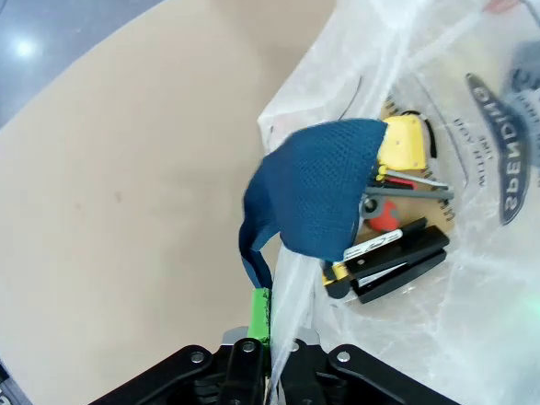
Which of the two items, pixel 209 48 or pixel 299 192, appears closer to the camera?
pixel 299 192

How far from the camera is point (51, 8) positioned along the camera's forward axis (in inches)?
45.55

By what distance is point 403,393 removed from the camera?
0.257 feet

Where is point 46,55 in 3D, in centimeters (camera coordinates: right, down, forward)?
(-101.7, -67.5, 117.6)

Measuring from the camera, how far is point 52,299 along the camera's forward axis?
1.196ft

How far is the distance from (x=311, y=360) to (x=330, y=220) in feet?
0.15

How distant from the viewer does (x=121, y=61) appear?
35.8 cm

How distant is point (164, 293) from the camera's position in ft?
1.24

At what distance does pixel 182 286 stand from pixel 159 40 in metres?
0.30

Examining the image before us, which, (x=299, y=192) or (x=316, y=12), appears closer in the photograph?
(x=299, y=192)

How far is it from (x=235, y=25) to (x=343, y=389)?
0.39 metres

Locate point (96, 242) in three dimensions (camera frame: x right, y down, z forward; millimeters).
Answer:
(-212, 48, 368)

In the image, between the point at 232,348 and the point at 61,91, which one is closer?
the point at 232,348

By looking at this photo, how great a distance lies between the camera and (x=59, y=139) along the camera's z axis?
35.8 cm

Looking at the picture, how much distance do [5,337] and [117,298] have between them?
0.22 metres

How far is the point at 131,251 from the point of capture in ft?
1.22

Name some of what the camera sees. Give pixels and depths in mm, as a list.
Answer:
- navy blue strap handle (310, 190): 106 mm

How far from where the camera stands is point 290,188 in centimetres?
11.2
